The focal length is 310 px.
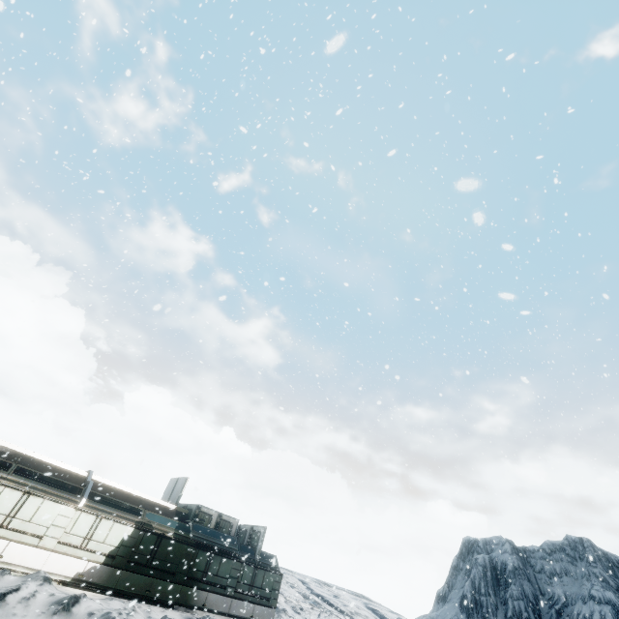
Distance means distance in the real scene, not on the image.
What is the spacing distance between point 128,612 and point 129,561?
15.3ft

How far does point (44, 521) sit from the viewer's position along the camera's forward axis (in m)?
15.0

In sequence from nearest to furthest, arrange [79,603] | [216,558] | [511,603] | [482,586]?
[79,603]
[216,558]
[511,603]
[482,586]

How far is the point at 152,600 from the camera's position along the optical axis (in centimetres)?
1662

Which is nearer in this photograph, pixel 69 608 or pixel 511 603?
pixel 69 608

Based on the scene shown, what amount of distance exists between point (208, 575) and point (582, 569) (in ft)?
100

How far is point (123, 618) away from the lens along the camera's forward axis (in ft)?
40.0

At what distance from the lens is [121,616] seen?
12.2 m

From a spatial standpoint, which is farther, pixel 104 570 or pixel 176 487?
pixel 176 487

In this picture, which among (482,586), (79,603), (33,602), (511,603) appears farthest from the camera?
(482,586)

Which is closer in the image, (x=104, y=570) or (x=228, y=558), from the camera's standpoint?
(x=104, y=570)

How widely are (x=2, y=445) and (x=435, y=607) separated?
3897 cm

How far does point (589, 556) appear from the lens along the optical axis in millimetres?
26656

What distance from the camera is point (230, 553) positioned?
20.5 metres

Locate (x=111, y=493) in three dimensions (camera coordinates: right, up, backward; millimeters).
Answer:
(-12172, -11339, -19047)

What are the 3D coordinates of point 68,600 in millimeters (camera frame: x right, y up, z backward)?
(-9332, -11239, -11969)

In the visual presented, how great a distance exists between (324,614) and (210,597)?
19.3m

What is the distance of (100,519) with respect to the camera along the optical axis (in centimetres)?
1644

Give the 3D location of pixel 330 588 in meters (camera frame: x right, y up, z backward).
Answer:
(3.32, -44.57, -49.44)

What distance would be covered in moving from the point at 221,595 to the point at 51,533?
1040cm

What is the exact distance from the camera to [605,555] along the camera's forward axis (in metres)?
27.1

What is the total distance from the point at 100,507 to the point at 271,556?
1276cm

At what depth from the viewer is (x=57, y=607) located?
1159 centimetres
